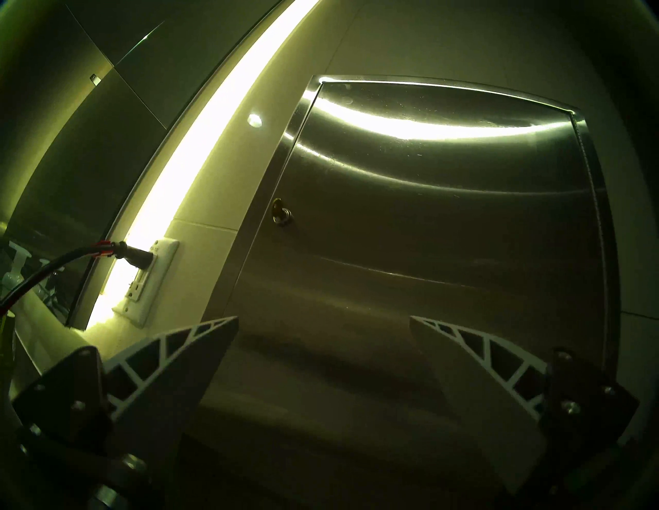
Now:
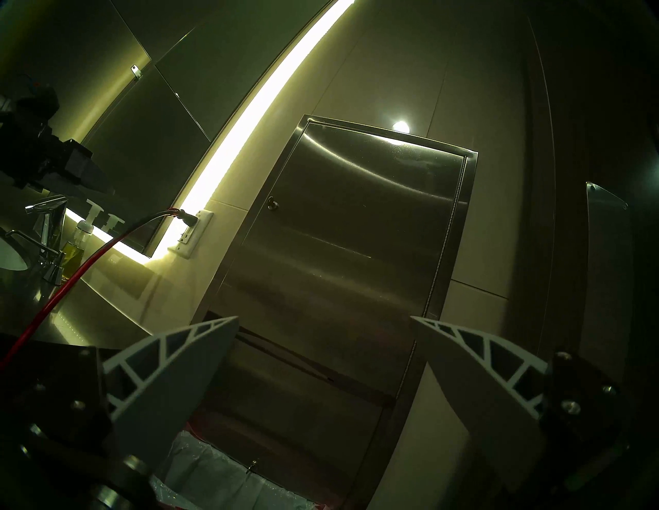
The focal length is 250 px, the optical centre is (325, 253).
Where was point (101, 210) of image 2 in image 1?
[28, 256]
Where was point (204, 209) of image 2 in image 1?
[164, 237]
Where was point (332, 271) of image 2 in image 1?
hidden
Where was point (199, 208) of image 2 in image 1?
[155, 237]
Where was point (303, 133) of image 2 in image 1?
[316, 99]
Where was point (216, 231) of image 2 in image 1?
[185, 273]
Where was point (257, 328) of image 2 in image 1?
[281, 468]
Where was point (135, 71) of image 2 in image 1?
[95, 81]
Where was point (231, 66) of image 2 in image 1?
[202, 41]
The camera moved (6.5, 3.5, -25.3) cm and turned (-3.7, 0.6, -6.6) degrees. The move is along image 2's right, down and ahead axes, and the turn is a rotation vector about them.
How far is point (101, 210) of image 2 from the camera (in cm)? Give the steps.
In image 1: (28, 256)
Lens distortion: too large to triangulate
Estimated depth ~ 54.6 cm
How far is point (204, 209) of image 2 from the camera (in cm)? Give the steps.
In image 1: (164, 237)
Lens distortion: too large to triangulate
Estimated depth ~ 58.5 cm
